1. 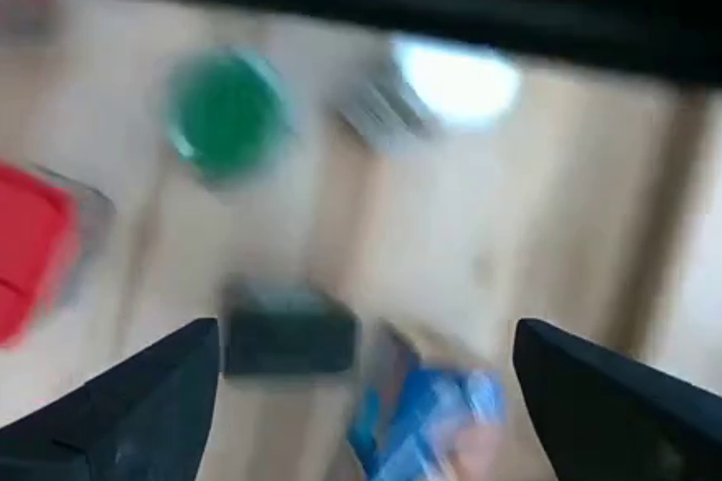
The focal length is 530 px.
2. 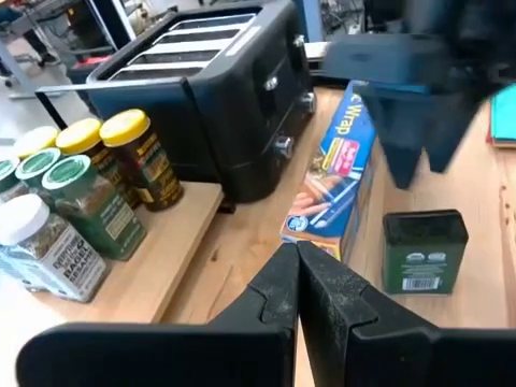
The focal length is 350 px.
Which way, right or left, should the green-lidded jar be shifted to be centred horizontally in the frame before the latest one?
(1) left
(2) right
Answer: (2) right
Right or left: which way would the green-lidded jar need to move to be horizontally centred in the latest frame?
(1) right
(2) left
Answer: (1) right
